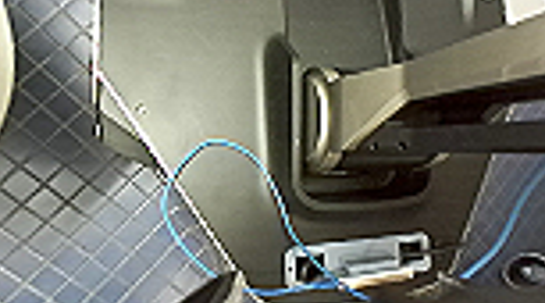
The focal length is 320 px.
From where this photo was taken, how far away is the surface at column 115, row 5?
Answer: 36.9 centimeters
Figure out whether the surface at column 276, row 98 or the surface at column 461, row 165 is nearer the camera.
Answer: the surface at column 276, row 98
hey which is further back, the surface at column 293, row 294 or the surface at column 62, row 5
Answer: the surface at column 62, row 5
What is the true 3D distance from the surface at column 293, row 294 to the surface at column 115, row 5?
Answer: 40.4 centimeters
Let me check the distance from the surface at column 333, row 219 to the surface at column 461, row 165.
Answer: 23.9 centimeters
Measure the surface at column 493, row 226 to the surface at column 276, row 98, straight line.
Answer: 92.0 centimeters
